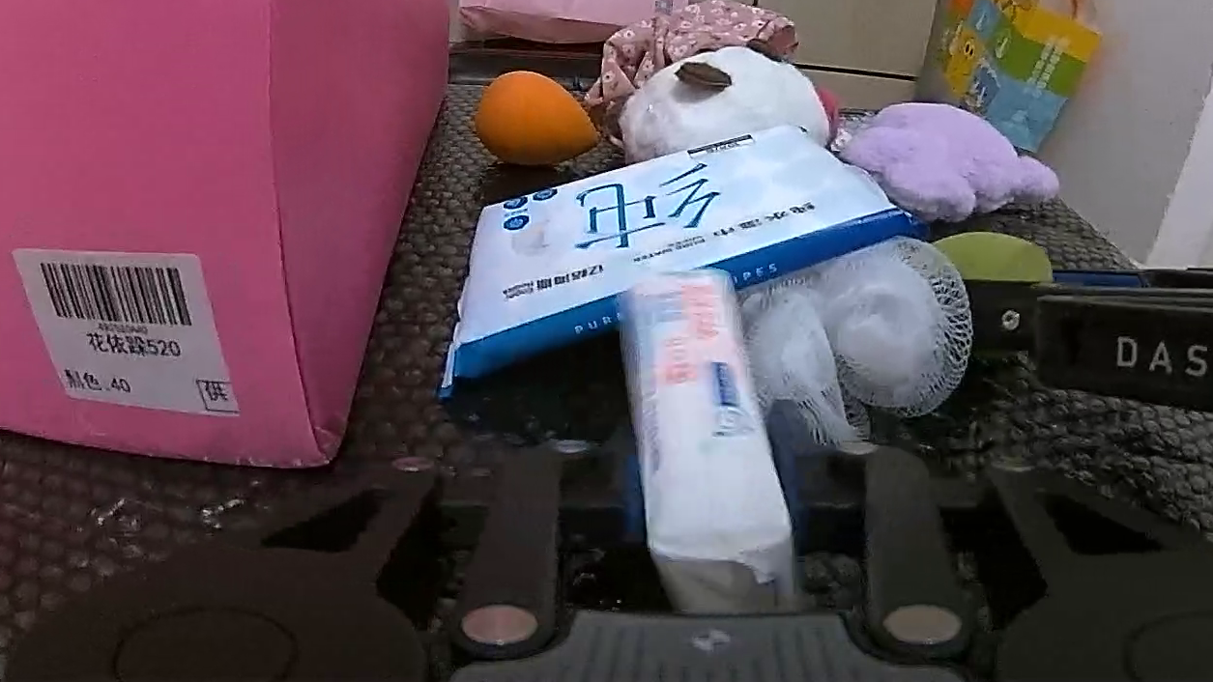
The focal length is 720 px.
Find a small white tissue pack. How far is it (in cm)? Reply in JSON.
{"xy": [698, 415], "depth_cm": 11.9}
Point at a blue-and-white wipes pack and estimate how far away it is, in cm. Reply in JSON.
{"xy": [659, 232], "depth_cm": 18.9}
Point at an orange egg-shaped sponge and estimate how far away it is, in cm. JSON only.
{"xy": [534, 116], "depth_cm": 28.6}
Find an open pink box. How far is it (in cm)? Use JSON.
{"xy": [166, 135], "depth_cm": 9.6}
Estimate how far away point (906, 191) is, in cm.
28.2
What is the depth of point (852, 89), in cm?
125.8
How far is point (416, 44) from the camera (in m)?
0.248
